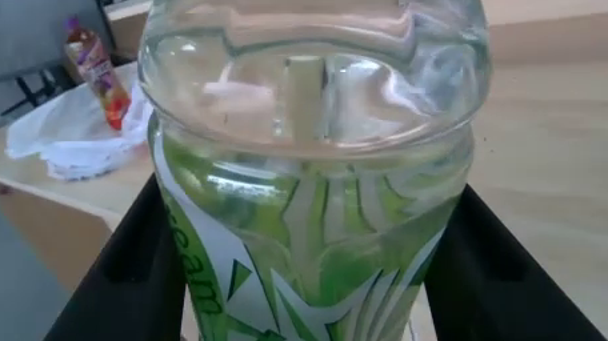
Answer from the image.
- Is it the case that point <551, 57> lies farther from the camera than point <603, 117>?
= yes
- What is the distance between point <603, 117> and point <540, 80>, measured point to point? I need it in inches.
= 3.7
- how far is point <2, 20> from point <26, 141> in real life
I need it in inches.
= 20.7
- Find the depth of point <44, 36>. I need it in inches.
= 41.0
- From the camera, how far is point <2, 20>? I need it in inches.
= 41.9
